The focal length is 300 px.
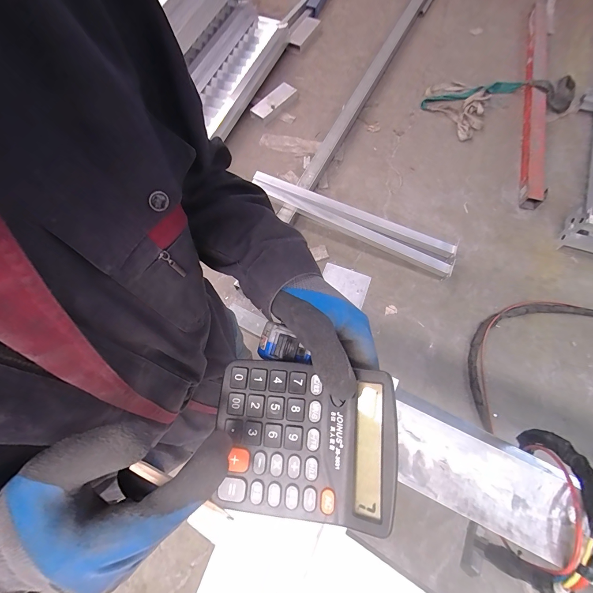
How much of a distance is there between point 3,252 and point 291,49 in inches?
99.53

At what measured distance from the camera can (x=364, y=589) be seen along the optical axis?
0.566 m

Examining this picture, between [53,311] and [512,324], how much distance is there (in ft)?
5.401

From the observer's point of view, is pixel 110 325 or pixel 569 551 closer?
pixel 110 325

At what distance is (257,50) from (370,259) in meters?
1.542

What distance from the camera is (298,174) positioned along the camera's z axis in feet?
5.521

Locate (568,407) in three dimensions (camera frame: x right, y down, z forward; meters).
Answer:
(1.117, 0.458, 1.252)

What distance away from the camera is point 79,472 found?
0.175 m

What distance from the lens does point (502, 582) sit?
1.064 meters

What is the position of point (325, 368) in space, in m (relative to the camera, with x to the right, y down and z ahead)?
(0.023, 0.057, 0.240)

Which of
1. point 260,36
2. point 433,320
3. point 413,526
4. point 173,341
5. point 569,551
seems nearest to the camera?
point 173,341

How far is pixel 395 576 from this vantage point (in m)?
0.567

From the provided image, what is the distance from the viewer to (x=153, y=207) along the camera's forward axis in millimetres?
236

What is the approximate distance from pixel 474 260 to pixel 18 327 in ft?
5.602

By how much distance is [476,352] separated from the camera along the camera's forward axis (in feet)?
4.407

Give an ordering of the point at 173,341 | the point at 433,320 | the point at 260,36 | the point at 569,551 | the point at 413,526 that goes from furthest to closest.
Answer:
the point at 260,36 > the point at 433,320 > the point at 413,526 > the point at 569,551 > the point at 173,341

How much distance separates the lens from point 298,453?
24.5 centimetres

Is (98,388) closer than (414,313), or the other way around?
(98,388)

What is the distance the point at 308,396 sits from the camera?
25.4cm

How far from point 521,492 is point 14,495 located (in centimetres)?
79.6

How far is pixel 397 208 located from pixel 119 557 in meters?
1.735

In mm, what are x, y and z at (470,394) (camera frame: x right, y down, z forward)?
(734, 415, 1288)

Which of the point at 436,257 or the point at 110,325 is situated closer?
the point at 110,325
